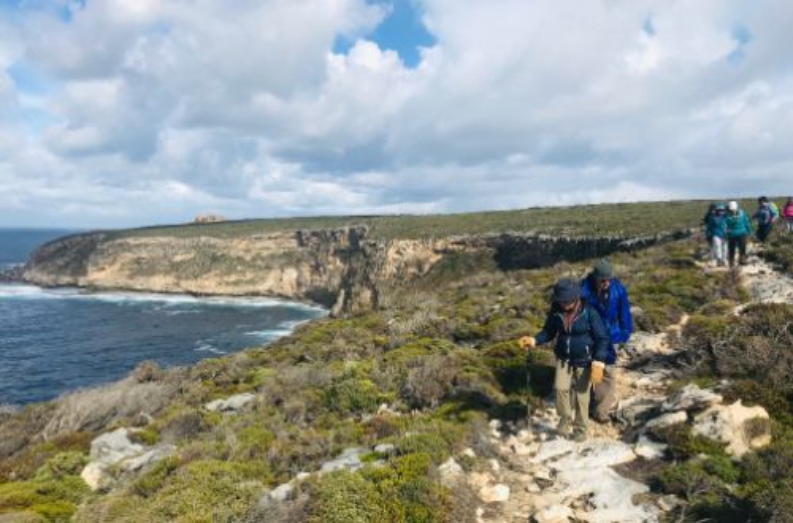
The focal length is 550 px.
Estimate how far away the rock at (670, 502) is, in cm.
596.9
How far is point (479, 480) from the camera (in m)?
6.77
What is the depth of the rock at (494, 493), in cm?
643.8
